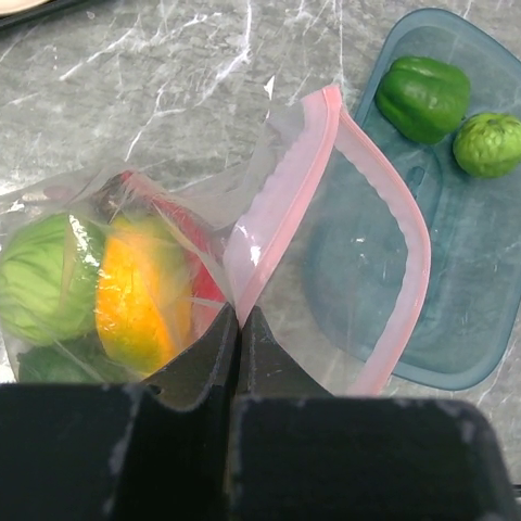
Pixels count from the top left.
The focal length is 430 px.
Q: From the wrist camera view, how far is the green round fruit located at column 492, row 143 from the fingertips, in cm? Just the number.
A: 43.2
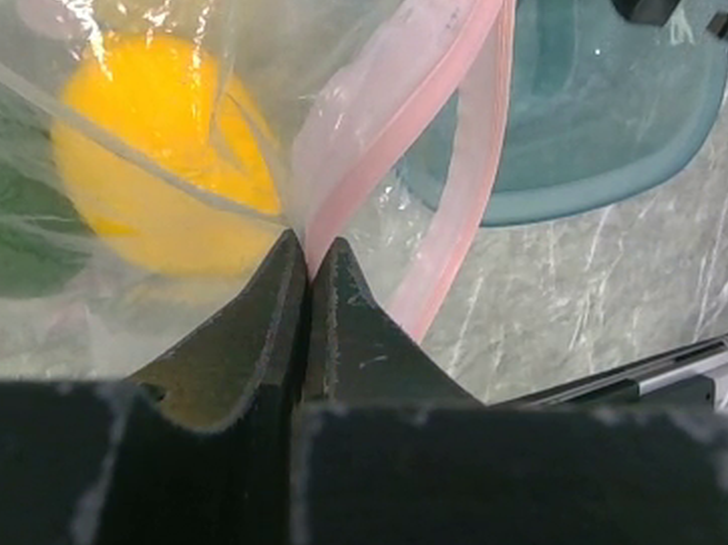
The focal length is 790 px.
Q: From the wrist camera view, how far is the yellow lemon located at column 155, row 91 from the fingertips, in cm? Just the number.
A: 12.1
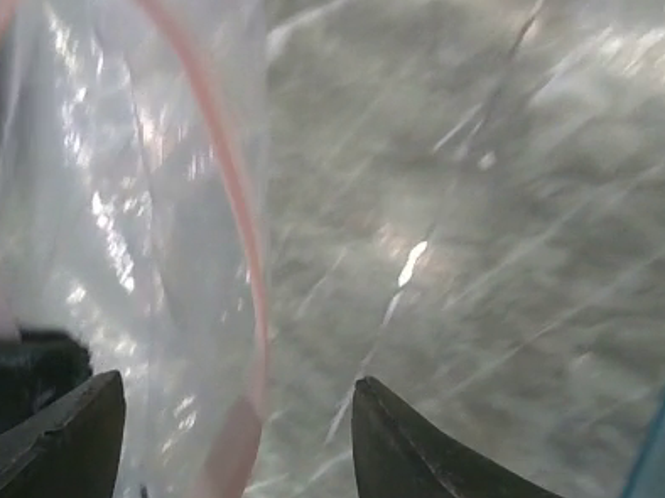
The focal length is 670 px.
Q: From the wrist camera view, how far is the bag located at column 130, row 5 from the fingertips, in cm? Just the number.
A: 29.8
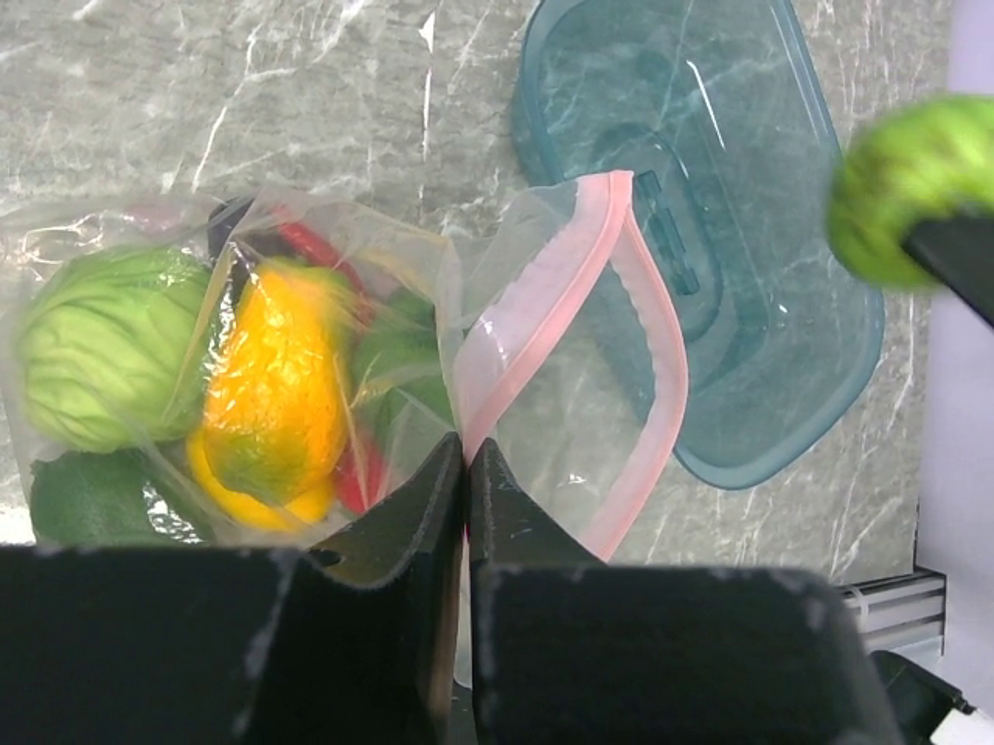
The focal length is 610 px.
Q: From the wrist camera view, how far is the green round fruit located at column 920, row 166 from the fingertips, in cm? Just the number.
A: 18.9
